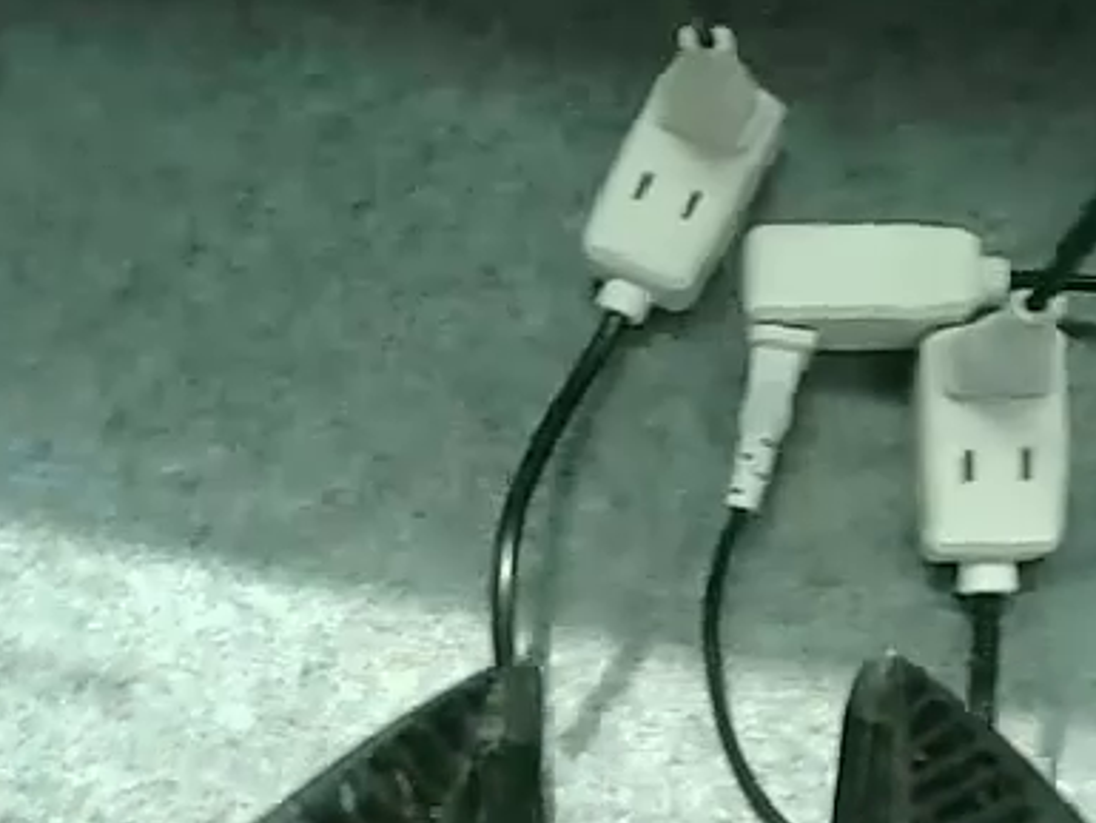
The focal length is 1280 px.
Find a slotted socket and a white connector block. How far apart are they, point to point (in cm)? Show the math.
Slotted socket: pixel (681, 183), depth ≈ 28.2 cm
White connector block: pixel (858, 283), depth ≈ 26.4 cm
Offset across the image ≈ 4.3 cm
Depth offset = 28.2 - 26.4 = 1.8 cm
Distance = √(offset across the image² + depth offset²) = √(4.3² + 1.8²) = 4.7 cm
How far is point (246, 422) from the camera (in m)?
0.29
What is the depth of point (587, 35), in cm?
30.6
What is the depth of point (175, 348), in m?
0.30
